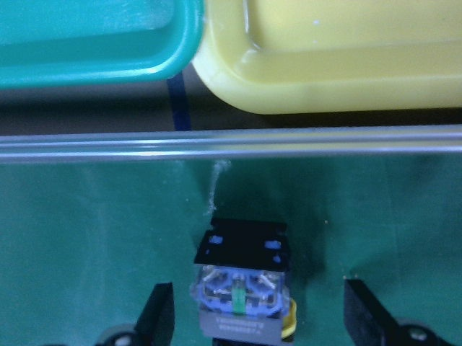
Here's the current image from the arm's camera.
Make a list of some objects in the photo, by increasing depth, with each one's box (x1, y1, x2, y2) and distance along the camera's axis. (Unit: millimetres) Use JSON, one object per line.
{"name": "yellow plastic tray", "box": [193, 0, 462, 114], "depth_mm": 163}
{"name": "teal plastic tray", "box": [0, 0, 204, 89], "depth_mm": 184}

